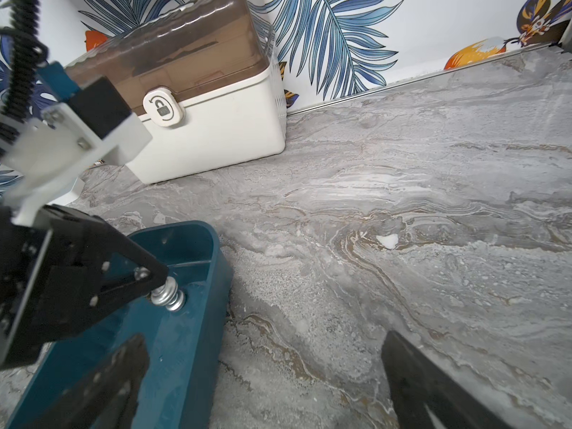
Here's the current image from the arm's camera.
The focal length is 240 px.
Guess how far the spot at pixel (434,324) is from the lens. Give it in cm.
21.5 centimetres
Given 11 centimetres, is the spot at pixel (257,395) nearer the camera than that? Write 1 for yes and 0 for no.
0
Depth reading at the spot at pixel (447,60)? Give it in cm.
46.7 centimetres
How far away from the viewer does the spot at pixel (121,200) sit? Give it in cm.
48.0 centimetres
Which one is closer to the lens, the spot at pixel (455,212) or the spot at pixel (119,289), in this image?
The spot at pixel (119,289)
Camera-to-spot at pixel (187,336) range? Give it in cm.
26.0 centimetres
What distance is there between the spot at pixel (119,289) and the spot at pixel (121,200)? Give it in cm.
39.4 centimetres
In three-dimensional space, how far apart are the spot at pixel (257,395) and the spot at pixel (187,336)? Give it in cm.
9.9 centimetres
